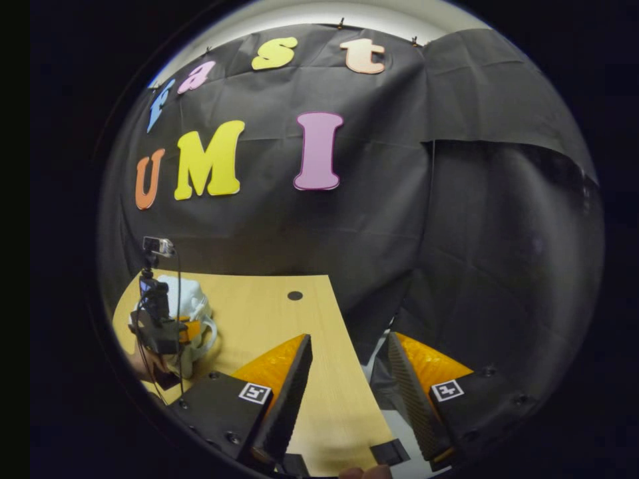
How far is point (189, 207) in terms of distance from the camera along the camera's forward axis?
29.60 inches

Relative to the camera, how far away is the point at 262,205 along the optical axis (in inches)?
30.86

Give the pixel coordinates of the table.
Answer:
(256, 319)

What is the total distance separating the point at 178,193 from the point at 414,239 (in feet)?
3.28

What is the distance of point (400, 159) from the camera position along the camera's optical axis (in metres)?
0.78

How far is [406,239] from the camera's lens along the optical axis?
2.883 feet

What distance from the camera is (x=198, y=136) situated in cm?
67.1

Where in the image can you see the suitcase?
[190,313]

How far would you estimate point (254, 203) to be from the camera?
0.78m

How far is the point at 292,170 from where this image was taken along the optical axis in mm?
760

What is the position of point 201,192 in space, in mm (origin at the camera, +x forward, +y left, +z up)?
(745, 461, 215)

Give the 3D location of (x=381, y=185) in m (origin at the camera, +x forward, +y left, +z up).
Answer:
(0.803, -0.232, 0.244)

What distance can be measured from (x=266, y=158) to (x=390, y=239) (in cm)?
60.9

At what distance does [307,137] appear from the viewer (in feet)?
2.35

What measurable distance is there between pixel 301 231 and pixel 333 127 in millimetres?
464

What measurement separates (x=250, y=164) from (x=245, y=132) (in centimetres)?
14.9
